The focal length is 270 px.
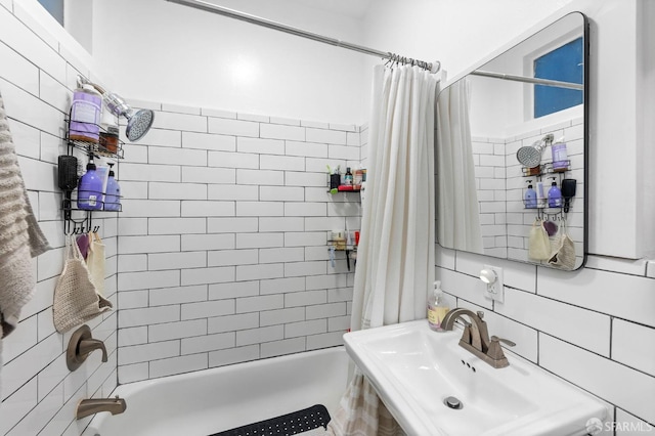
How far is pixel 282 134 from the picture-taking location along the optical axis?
187 centimetres

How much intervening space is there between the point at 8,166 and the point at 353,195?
5.57ft

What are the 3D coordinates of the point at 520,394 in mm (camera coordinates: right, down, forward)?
(549, 502, 780)

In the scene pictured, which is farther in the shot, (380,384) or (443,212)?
(443,212)

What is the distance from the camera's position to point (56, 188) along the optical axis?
41.4 inches

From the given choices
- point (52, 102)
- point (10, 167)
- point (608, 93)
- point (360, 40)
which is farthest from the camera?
point (360, 40)

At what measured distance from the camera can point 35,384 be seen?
935mm

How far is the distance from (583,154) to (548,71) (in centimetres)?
30

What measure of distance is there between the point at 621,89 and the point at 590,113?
0.07m

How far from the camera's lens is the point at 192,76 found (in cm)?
172

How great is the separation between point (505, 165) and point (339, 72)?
4.97 ft

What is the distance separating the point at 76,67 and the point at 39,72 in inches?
11.2

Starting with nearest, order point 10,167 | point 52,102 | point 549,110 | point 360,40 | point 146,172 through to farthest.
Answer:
point 10,167 → point 549,110 → point 52,102 → point 146,172 → point 360,40

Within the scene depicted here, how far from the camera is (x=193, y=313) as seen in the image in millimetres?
1719

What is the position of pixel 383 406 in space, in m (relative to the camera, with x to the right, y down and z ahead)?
(0.24, 0.81, 1.17)

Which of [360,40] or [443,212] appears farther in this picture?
[360,40]

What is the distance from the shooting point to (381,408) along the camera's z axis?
1.17 metres

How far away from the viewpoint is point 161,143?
64.0 inches

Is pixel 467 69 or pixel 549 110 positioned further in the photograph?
pixel 467 69

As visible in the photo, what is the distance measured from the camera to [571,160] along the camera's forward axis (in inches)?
30.7

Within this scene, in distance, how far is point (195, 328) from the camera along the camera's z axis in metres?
1.72

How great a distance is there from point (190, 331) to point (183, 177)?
3.13 ft

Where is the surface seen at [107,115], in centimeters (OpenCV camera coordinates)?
(-97, -46, 121)
